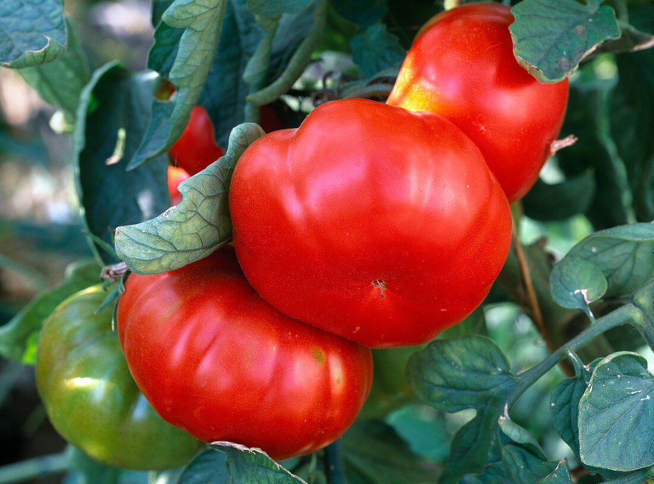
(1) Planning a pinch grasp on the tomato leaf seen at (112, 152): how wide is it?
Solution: I'd say 3.7cm.
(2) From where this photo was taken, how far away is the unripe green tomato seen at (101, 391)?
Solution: That's 32.6cm.
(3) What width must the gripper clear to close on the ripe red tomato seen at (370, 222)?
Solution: 8.2cm wide.
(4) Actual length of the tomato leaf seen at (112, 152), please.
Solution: Roughly 8.3cm.
